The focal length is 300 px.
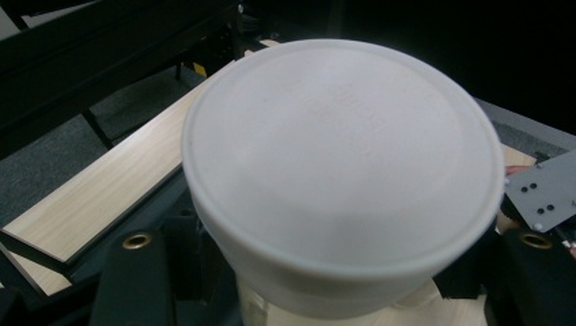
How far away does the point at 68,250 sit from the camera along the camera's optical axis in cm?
32.3

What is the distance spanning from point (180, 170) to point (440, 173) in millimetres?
370

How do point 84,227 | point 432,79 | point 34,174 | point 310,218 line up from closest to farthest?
point 310,218 < point 432,79 < point 84,227 < point 34,174

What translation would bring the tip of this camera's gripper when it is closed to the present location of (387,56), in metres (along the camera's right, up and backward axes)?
(0.019, 0.038, 0.030)

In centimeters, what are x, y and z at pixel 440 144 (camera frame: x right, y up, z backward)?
(3.4, 0.4, -6.6)

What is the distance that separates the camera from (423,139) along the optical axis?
0.218 ft

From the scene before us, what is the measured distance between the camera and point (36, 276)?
30.4cm

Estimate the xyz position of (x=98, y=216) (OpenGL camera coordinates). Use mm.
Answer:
(-225, -63, -348)

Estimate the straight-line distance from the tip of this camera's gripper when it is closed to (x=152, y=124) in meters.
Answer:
0.392

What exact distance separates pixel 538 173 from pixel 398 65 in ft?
0.871

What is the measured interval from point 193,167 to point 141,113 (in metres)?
1.476

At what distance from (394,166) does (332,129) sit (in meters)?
0.016

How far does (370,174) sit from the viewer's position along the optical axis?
0.061m

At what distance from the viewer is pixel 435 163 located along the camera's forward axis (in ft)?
0.205

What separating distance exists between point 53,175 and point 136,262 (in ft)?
4.490

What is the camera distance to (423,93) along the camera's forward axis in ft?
0.246

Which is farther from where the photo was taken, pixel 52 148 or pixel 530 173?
pixel 52 148

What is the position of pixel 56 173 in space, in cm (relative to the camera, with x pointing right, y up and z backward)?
(-89.5, -3.8, -112.9)

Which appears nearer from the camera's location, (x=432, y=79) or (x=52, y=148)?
(x=432, y=79)

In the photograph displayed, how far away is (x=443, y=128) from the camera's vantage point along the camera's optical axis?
0.224ft

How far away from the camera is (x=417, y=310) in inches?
12.01

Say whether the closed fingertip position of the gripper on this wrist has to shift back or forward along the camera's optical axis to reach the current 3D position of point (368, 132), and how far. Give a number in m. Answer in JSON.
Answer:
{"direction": "back", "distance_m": 0.046}

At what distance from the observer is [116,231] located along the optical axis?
0.335 meters

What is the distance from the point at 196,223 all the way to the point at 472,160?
66 millimetres

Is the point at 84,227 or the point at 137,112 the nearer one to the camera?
the point at 84,227

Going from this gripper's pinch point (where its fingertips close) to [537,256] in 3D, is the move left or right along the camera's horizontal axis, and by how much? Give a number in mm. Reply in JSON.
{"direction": "right", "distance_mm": 44}

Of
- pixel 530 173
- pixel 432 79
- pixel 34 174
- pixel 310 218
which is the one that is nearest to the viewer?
pixel 310 218
